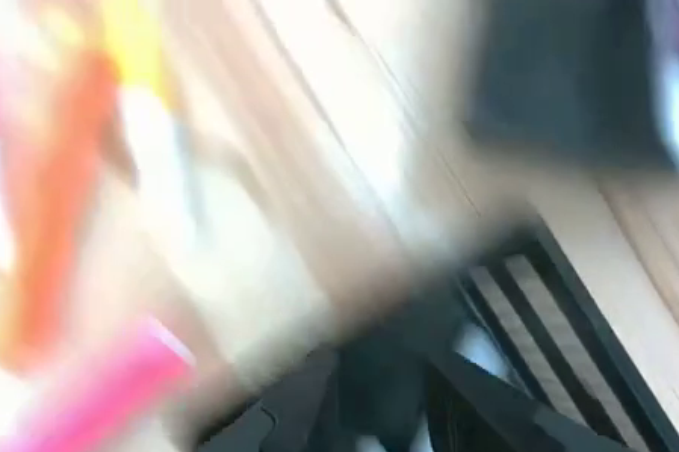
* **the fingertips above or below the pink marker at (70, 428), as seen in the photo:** above
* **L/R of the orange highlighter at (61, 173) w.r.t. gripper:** left
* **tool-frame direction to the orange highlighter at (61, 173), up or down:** up
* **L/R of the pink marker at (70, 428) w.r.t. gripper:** left
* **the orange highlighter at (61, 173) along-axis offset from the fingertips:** 8.8 cm
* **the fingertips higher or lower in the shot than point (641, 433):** higher
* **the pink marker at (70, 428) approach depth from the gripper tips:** 4.2 cm
